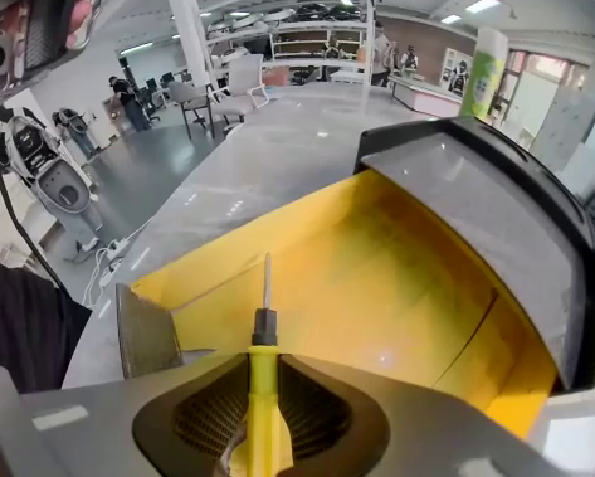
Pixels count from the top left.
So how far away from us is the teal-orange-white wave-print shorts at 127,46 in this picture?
I'd need a view that shows the teal-orange-white wave-print shorts, and this one doesn't.
Where in the image do you see the yellow-handled screwdriver, and how far from the camera (in cm)?
262,379, 9 cm
What's the distance from my viewpoint to the spot at 321,105?
43 cm.
